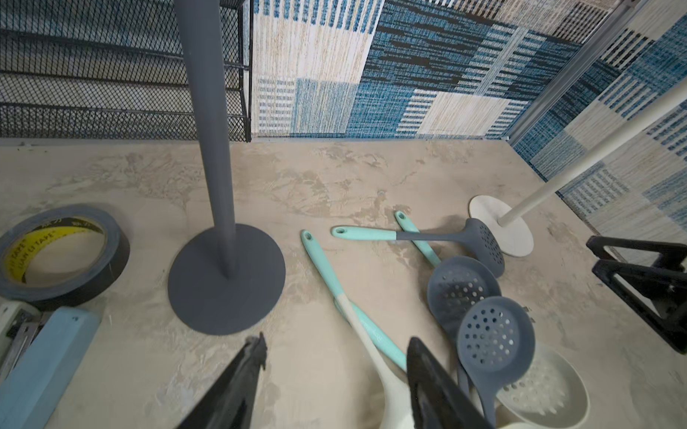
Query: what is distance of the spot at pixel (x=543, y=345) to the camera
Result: Estimated at 13.7 in.
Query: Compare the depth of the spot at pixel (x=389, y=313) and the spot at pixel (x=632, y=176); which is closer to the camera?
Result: Looks like the spot at pixel (x=389, y=313).
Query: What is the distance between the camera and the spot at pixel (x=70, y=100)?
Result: Estimated at 13.1 in.
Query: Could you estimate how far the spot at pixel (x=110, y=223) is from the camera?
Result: Estimated at 11.0 in.
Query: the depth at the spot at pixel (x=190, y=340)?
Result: Depth: 10.4 in.
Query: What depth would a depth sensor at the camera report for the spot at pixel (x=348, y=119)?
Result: Depth: 21.6 in.
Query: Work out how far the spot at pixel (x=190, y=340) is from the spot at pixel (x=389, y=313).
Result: roughly 9.4 in
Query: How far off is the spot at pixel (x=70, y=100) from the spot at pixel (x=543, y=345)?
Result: They're about 28.4 in apart.
